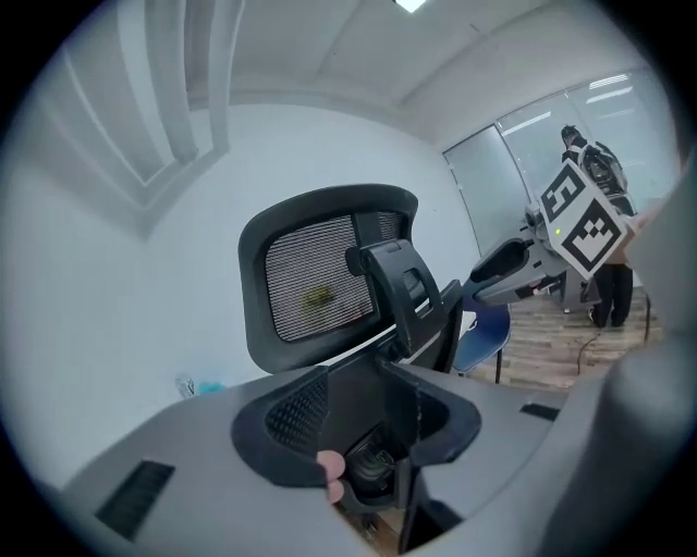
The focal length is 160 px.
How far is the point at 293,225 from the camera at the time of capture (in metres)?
0.153

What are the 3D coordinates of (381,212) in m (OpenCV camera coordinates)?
(0.041, -0.083, 0.196)

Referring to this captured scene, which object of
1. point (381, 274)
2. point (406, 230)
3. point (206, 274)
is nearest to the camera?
point (381, 274)

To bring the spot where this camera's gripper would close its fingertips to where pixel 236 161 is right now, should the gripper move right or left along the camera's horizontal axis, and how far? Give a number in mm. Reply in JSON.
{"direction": "left", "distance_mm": 622}

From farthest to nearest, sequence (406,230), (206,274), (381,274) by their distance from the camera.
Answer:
(206,274)
(406,230)
(381,274)

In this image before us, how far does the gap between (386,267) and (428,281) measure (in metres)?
0.056

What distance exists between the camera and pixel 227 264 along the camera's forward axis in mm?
646

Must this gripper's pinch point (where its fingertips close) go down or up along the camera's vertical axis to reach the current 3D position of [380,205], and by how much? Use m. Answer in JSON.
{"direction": "up", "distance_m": 0.141}

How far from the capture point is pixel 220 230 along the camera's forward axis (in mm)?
639

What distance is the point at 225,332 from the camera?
1.999ft

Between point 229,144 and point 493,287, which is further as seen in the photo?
point 229,144

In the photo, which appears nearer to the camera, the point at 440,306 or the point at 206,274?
the point at 440,306

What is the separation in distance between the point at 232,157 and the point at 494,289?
1187 mm

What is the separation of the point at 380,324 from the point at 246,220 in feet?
2.659

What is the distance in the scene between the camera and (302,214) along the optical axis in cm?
15.1

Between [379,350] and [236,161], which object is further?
[236,161]

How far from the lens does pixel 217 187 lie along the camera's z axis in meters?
0.633

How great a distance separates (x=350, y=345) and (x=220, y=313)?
70.4 cm

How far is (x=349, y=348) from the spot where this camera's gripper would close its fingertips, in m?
0.095

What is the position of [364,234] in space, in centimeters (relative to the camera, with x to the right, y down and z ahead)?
(1.7, -4.9, 18.0)

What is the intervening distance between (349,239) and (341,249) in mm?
15

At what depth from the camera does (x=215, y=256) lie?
62.1 cm

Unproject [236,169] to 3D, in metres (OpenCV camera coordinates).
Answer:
(-0.602, -0.588, 0.684)

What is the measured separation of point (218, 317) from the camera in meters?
0.602

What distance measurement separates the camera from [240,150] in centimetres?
69.2

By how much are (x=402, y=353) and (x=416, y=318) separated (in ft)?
0.122

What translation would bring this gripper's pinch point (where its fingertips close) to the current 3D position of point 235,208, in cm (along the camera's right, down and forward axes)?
(-56.7, -39.9, 57.1)
